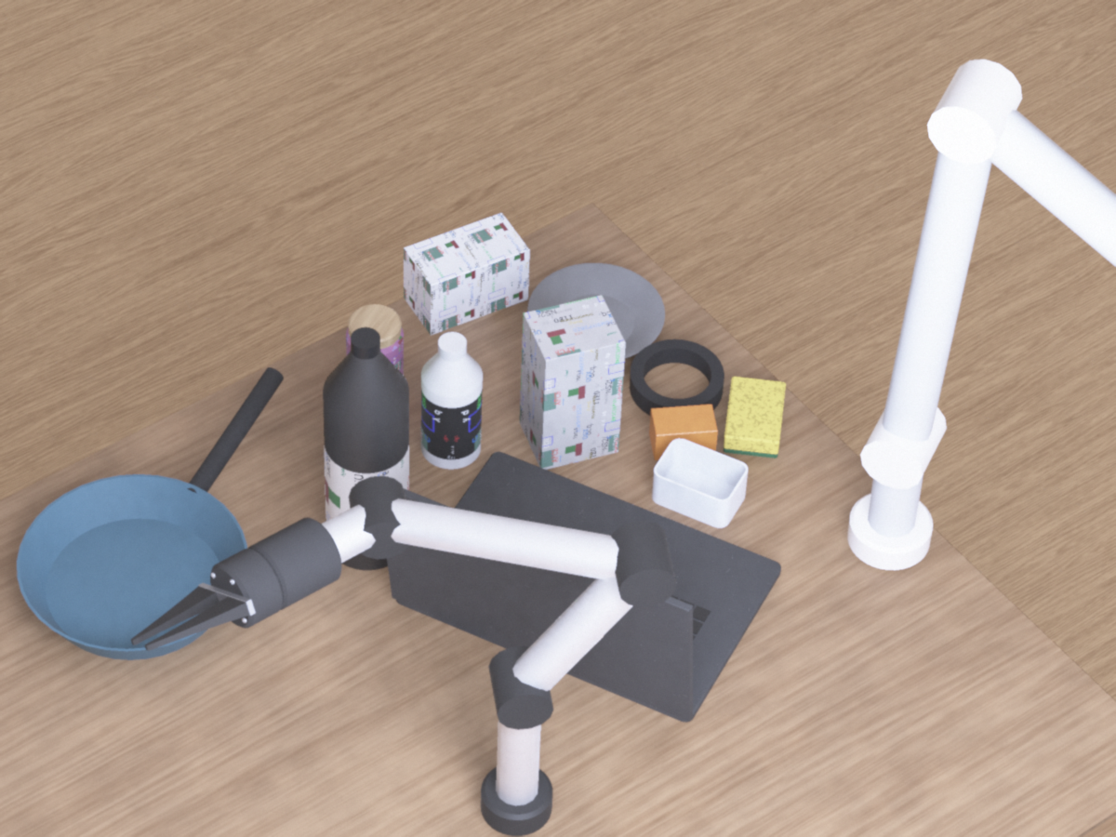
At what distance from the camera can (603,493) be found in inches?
150.39

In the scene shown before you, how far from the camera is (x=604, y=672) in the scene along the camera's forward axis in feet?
11.893

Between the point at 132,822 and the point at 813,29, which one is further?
the point at 813,29

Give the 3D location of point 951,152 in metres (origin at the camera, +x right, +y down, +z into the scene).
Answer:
(0.369, -0.250, 3.327)

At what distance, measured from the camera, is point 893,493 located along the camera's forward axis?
3.709 meters

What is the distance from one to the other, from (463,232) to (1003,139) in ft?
2.783

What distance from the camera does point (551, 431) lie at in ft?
12.504

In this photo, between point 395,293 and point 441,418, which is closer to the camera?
point 441,418

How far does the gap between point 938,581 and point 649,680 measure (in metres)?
0.369

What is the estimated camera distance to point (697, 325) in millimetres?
4009

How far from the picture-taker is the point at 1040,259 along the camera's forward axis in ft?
17.175

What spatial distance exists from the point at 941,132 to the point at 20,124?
2.361 meters

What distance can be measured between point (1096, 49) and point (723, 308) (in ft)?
2.747

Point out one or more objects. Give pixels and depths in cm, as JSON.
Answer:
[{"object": "tray", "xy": [699, 483], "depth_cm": 384.6}, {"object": "bottle", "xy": [451, 405], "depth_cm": 377.6}]

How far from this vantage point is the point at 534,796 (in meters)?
3.515

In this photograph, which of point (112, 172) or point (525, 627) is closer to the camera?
point (525, 627)

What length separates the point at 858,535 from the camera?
3764 millimetres

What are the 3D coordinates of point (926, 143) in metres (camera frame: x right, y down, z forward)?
(0.560, -0.418, 5.394)
